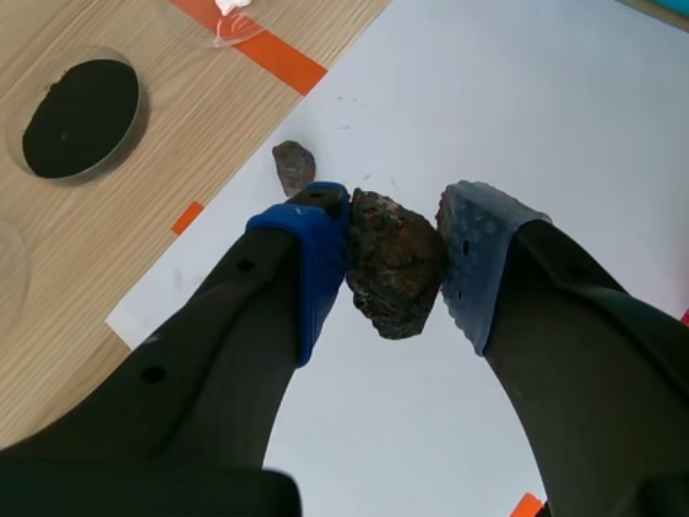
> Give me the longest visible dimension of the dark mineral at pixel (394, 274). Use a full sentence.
Based on the photo, the length of the dark mineral at pixel (394, 274) is estimated at 0.04 m.
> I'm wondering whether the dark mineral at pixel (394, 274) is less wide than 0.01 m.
No.
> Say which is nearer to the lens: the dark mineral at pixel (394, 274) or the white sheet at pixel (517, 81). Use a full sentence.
Looking at the dark mineral at pixel (394, 274) and the white sheet, what sits nearer the lens is the dark mineral.
